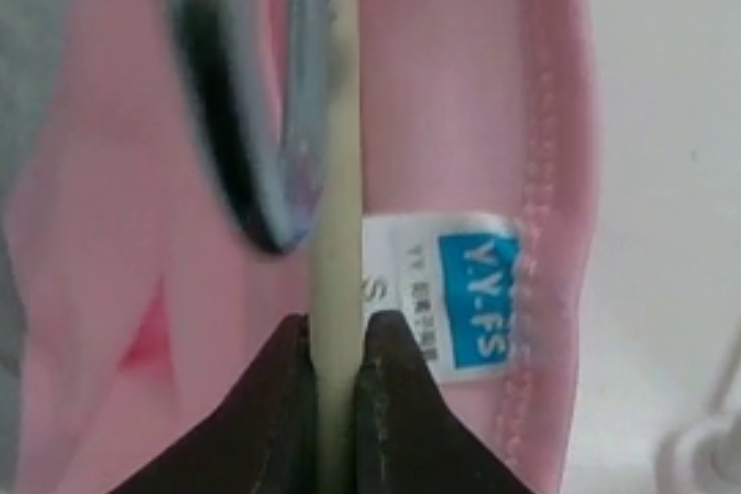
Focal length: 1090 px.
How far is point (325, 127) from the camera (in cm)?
13.0
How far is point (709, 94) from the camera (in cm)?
65.6
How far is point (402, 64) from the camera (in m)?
0.170
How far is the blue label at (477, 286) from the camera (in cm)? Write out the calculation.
True span ≈ 2.2 cm
Opposite edges: (477, 234), (477, 366)
Span in pixels = 366 - 234 = 132 px
Distance = focal length × true span / span in pixels = 1090 × 2.2 / 132 = 18.2 cm
